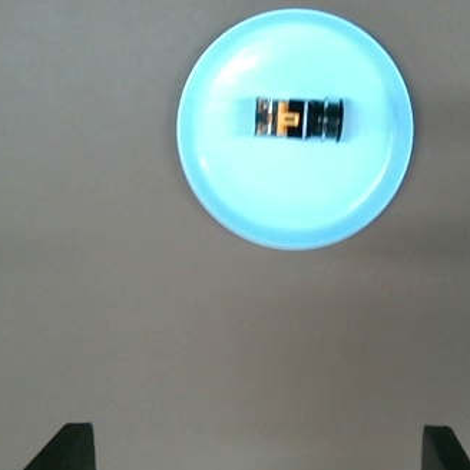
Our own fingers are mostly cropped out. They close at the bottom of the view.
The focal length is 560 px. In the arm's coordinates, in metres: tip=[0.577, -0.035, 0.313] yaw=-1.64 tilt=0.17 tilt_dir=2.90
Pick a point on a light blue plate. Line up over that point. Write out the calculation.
Light blue plate: pixel (284, 192)
Spot straight below the gripper: (292, 222)
Offset right in the image ≈ -0.007 m
Offset up in the image ≈ 0.025 m
Image right, in the arm's axes = (cos(yaw), sin(yaw)) = (cos(-1.64), sin(-1.64)) = (-0.069, -0.998)
Image up, in the arm's axes = (-sin(yaw), cos(yaw)) = (0.998, -0.069)
Move = offset right · image right + offset up · image up = -0.007 · (-0.069, -0.998) + 0.025 · (0.998, -0.069) = (0.025, 0.005) m
Target = tip + move = (0.577, -0.035) + (0.025, 0.005) = (0.602, -0.030) m
Length of the move = √(0.025² + 0.005²) = 0.025 m
Lined up already (within 0.02 m)? 0.025 ≥ 0.02, so no
